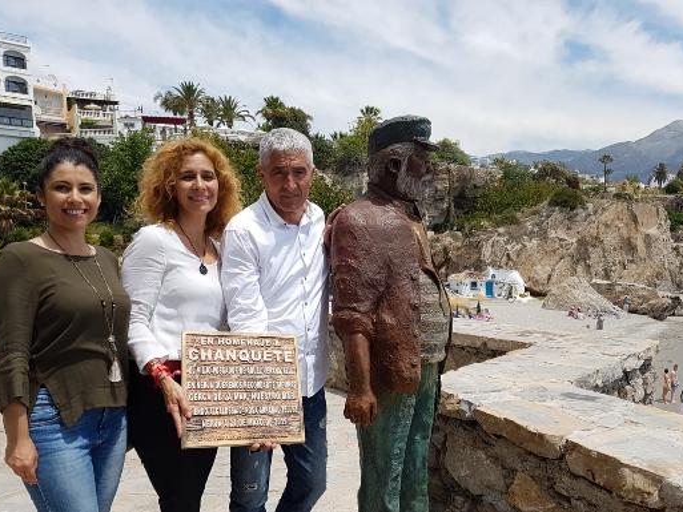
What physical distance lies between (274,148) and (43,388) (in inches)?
45.6

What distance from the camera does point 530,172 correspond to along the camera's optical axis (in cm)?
4878

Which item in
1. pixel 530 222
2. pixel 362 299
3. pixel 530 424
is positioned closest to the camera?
pixel 362 299

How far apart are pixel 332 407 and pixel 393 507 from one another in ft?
12.6

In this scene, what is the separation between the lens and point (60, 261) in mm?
2037

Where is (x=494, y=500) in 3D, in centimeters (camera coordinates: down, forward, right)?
(125, 306, 78)

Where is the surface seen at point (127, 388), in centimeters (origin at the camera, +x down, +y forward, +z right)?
(48, 218, -77)

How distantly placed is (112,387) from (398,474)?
3.73ft

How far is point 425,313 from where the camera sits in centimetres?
239

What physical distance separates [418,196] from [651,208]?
43496 millimetres

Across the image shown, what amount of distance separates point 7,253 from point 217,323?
0.73 m

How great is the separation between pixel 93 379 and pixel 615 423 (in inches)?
91.4

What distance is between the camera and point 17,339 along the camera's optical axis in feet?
6.17

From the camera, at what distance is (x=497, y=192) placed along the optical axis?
41.3 m

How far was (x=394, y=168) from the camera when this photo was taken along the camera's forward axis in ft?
7.87

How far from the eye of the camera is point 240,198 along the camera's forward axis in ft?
8.69

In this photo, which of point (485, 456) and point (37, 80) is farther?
point (37, 80)

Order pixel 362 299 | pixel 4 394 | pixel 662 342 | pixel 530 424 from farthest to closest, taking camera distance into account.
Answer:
pixel 662 342
pixel 530 424
pixel 362 299
pixel 4 394

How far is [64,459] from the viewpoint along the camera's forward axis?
1.99 metres

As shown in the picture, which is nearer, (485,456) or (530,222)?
(485,456)

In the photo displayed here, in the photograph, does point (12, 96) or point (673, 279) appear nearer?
point (673, 279)

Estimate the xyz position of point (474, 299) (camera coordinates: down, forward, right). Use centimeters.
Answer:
(194, 2646, 588)

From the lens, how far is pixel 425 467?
2557 millimetres
